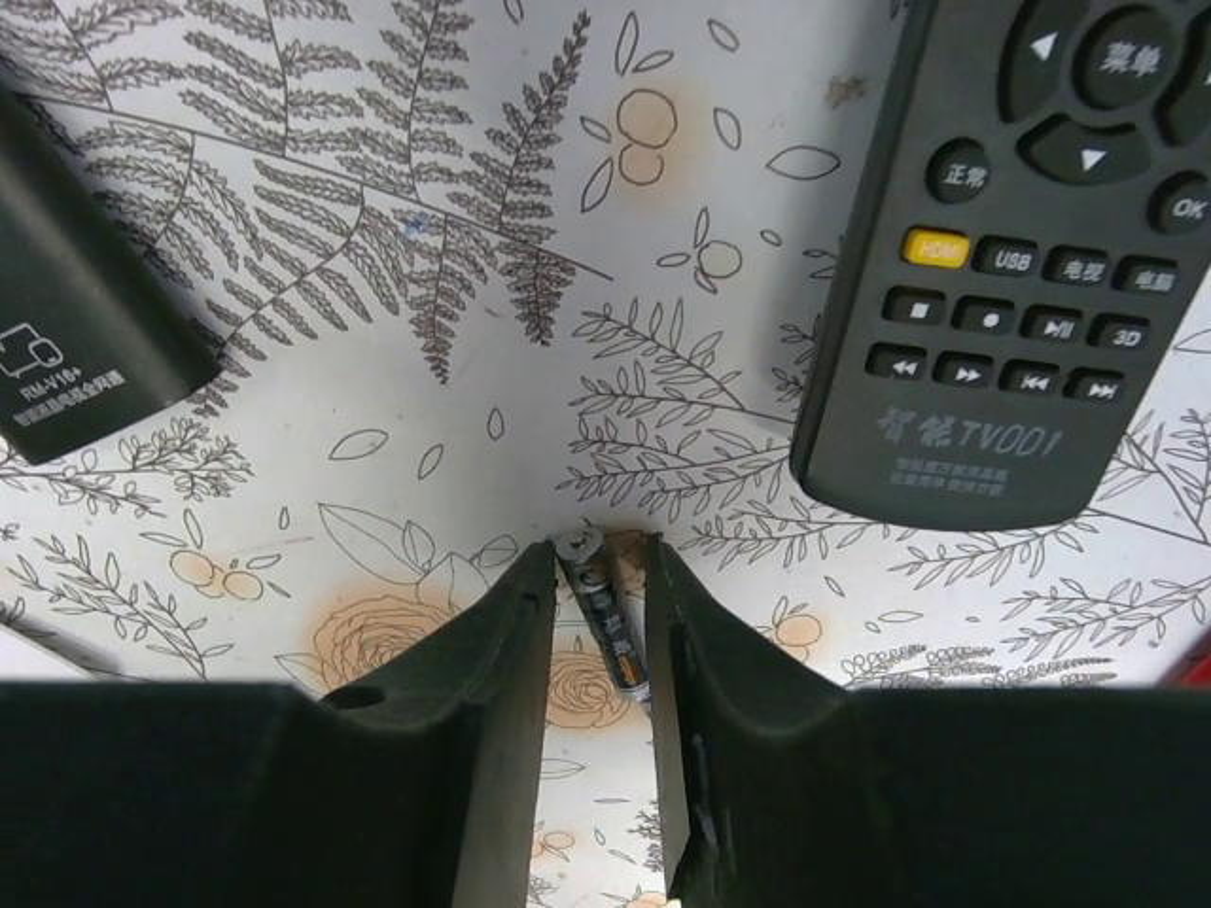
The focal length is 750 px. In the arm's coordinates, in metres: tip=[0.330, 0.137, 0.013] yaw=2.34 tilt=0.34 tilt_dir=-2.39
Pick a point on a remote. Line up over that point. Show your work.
Remote: pixel (1028, 250)
Going straight down, the gripper lands at: (599, 557)
Error right in the image ≈ 0.055 m
Error up in the image ≈ 0.068 m
Image right, in the arm's axes = (cos(yaw), sin(yaw)) = (cos(2.34), sin(2.34)) = (-0.696, 0.718)
Image up, in the arm's axes = (-sin(yaw), cos(yaw)) = (-0.718, -0.696)
Move = error right × image right + error up × image up = 0.055 × (-0.696, 0.718) + 0.068 × (-0.718, -0.696) = (-0.087, -0.008) m
Target = tip + move = (0.330, 0.137) + (-0.087, -0.008) = (0.243, 0.129) m
Length of the move = √((-0.087)² + (-0.008)²) = 0.087 m
Already lined up (within 0.02 m)? 0.087 ≥ 0.02, so no
